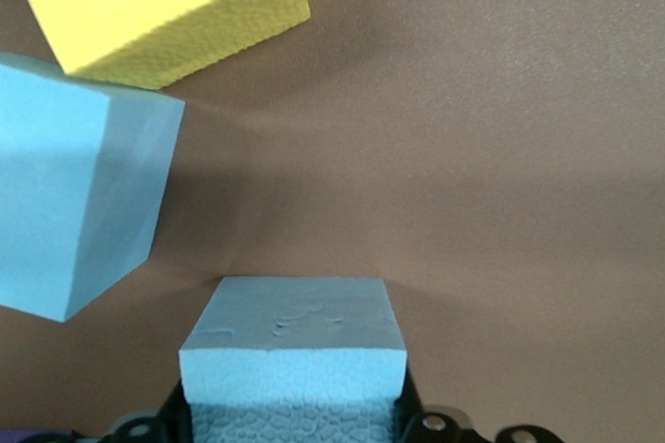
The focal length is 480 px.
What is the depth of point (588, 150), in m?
0.169
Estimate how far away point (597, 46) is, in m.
0.163
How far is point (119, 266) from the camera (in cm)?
15.0
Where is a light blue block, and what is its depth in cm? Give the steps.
Pixel: (295, 360)
Edge pixels: (185, 388), (401, 388)
Size in the image = 401 - 185 = 216 px
Physical size ~ 5.6 cm
Depth = focal length * physical size / size in the image = 480 * 5.6 / 216 = 12.4 cm
